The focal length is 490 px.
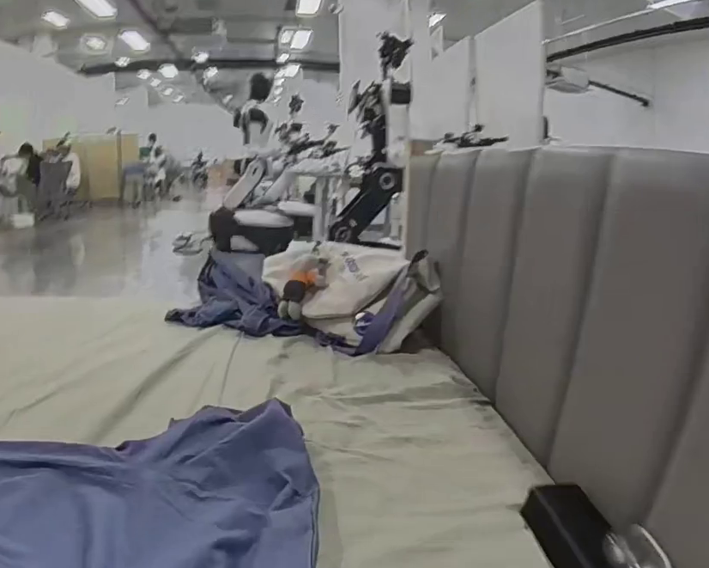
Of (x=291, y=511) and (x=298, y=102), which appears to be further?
(x=298, y=102)

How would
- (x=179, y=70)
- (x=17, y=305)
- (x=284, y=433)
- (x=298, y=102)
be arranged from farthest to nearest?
(x=179, y=70), (x=298, y=102), (x=17, y=305), (x=284, y=433)

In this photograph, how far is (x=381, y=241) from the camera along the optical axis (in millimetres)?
2918

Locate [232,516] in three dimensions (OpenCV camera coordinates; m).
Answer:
(-0.097, 0.196, 0.370)

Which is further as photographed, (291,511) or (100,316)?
(100,316)

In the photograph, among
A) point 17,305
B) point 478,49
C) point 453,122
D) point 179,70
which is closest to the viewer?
point 17,305

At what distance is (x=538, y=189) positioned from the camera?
58.7 cm

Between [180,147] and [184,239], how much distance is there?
328.1cm

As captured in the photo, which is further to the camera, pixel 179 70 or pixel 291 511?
pixel 179 70

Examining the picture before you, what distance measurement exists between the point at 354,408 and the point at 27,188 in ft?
22.320

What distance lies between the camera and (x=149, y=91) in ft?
22.820

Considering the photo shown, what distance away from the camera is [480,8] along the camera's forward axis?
7238 millimetres

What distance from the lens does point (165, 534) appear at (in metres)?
0.335

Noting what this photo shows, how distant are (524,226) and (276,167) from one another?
148.26 inches

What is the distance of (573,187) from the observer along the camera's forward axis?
0.521 meters

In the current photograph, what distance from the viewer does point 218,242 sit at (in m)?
4.109

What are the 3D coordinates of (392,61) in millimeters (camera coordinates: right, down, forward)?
(267, -1205, 2563)

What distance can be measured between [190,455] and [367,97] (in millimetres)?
2400

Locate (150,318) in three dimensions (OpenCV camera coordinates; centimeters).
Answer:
(-38.9, 6.0, 88.2)

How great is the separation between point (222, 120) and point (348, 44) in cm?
237.5

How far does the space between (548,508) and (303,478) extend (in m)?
0.231

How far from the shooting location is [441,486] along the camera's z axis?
465 millimetres

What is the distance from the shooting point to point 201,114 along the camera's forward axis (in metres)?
7.048
